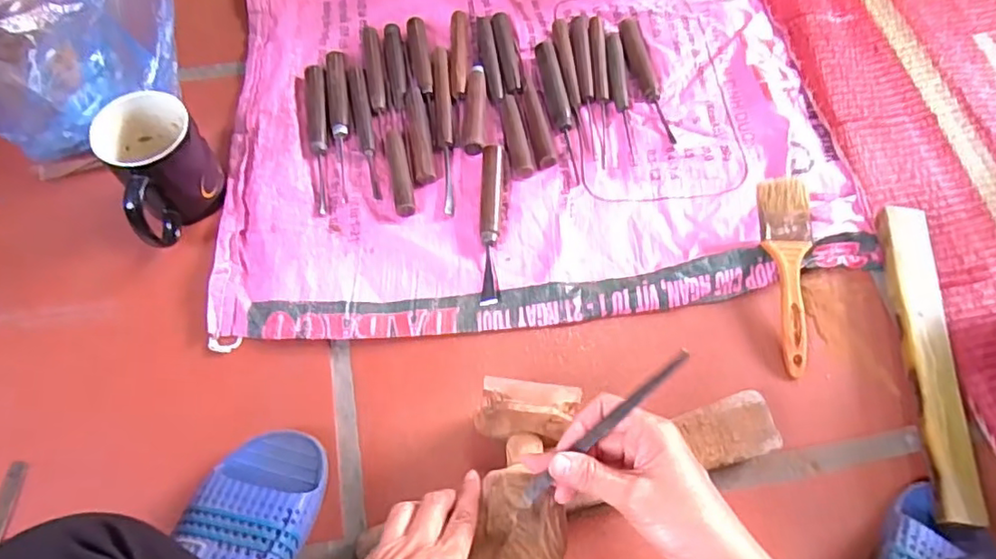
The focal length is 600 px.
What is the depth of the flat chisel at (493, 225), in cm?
58.2
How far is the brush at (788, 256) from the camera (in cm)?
55.5
